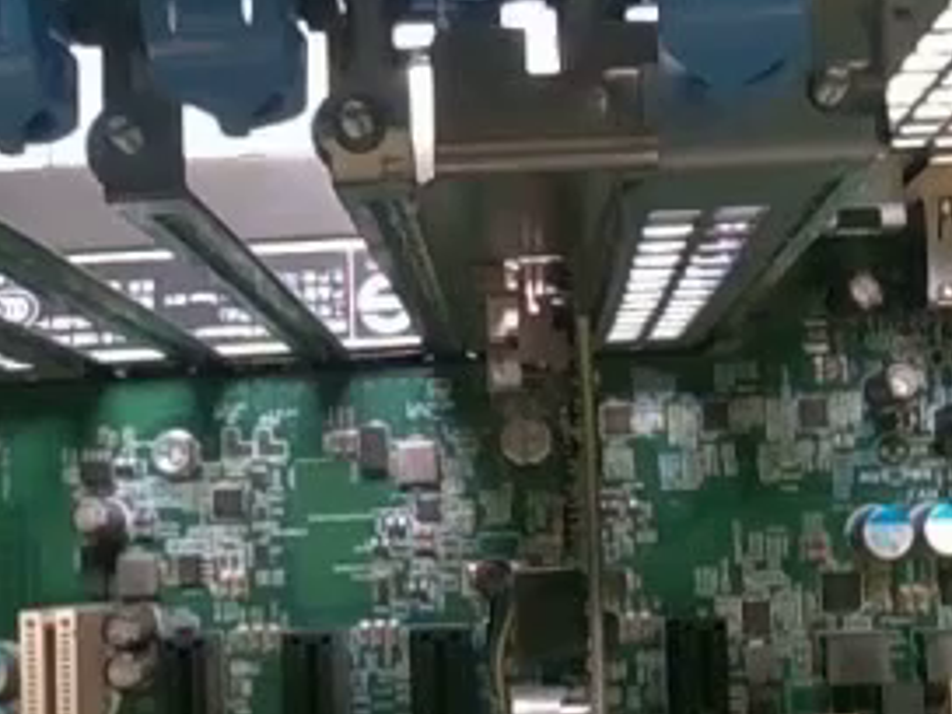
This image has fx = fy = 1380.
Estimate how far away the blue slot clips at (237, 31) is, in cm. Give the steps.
Actual size ≈ 1.2 cm
Endpoints: (149, 42), (294, 24)
Size in pixels = √((294 - 149)² + (42 - 24)²) = 146 px
Distance = focal length × actual size / size in pixels = 1380 × 1.2 / 146 = 11.3 cm
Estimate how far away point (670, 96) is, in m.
0.12
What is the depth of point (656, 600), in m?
0.22
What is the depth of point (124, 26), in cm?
11.9
